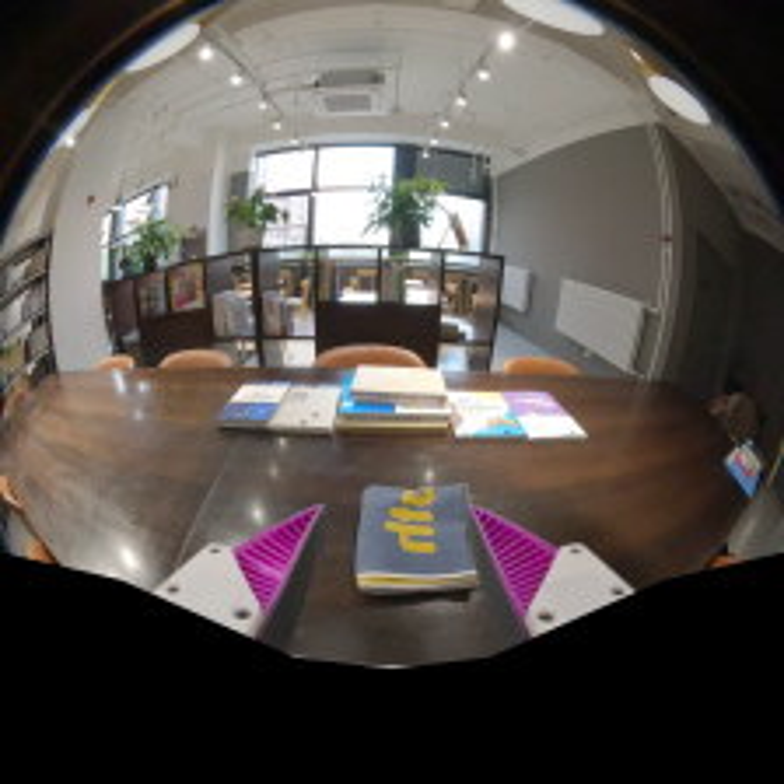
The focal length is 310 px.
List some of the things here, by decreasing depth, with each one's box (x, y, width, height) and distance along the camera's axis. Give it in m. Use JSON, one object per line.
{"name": "white radiator", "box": [500, 266, 32, 46], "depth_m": 4.527}
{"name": "white radiator", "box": [556, 280, 92, 94], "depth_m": 2.481}
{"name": "green potted plant", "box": [228, 186, 62, 62], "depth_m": 1.665}
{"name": "green potted plant", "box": [364, 178, 80, 67], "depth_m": 1.549}
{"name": "orange chair", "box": [504, 357, 77, 17], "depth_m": 1.142}
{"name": "orange chair", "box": [312, 343, 115, 25], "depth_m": 1.119}
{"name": "orange chair", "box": [158, 350, 73, 21], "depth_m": 1.050}
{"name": "purple and white book", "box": [504, 392, 84, 49], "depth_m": 0.787}
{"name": "blue and white book", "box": [448, 392, 80, 49], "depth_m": 0.780}
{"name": "white book", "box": [270, 385, 70, 49], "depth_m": 0.756}
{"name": "white book", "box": [350, 364, 98, 42], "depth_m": 0.745}
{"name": "blue and white book", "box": [217, 382, 73, 48], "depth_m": 0.737}
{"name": "blue and white book", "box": [340, 374, 112, 50], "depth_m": 0.706}
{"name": "dark gray book", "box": [354, 483, 126, 112], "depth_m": 0.393}

